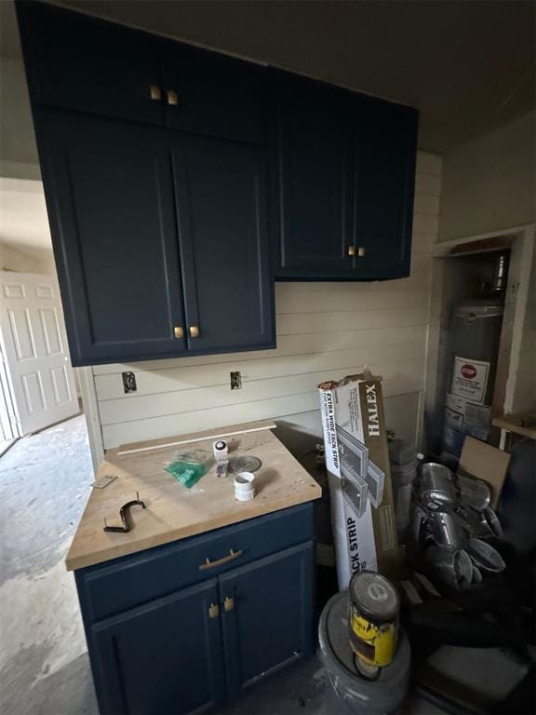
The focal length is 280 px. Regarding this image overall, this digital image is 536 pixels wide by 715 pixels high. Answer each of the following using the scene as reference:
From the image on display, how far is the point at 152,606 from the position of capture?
907mm

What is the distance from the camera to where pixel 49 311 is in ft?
13.3

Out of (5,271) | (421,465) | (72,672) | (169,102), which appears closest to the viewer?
(169,102)

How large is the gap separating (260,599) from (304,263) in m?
1.40

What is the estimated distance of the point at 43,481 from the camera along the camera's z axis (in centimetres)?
271

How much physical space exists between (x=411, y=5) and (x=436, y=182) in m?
1.22

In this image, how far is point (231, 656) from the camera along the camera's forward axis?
1037mm

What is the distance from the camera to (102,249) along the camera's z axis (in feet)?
3.43

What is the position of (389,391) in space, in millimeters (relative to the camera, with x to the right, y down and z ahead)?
(895, 250, 2072)

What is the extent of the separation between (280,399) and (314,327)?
50 cm

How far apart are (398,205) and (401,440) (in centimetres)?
136

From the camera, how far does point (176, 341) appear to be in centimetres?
118

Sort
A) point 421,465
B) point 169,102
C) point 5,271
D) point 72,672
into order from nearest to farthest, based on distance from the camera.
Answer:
point 169,102 < point 72,672 < point 421,465 < point 5,271

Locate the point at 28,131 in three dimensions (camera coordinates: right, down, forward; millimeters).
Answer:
(-998, -940, 1172)

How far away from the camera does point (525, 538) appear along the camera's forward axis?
1.34 metres

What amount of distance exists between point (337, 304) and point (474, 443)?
124 centimetres

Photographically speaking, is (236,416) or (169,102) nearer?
(169,102)

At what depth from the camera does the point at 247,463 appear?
50.5 inches

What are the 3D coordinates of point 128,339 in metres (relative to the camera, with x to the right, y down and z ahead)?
(-0.55, -0.07, 1.12)

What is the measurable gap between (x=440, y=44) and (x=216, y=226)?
115cm

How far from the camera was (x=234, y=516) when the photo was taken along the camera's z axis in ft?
3.14

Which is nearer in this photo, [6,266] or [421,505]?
[421,505]
